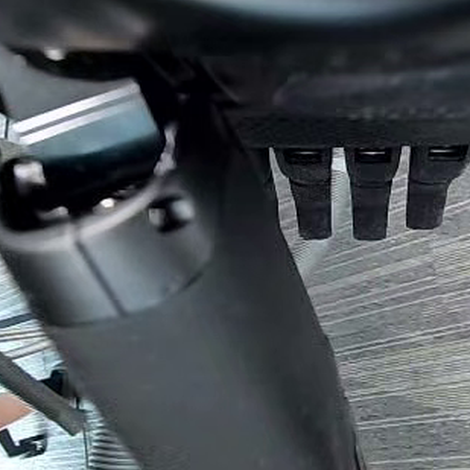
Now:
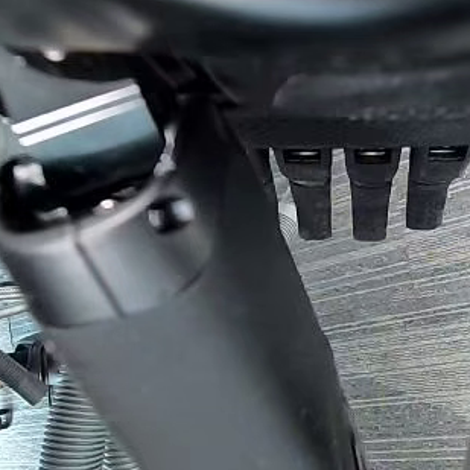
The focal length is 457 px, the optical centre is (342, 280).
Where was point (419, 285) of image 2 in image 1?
[448, 299]
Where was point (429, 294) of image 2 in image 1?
[460, 308]
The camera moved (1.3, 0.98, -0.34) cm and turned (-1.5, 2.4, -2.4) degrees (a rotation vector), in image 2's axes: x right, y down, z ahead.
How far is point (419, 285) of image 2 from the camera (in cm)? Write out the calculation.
Match in image 1: (448, 299)
Lens distortion: small
Without the rotation = (448, 299) rotated by (1.5, -2.4, 2.4) degrees = (427, 291)
Parallax in x = 427 − 419 = 8 px, too small to triangulate
Estimated depth ≈ 68.5 cm
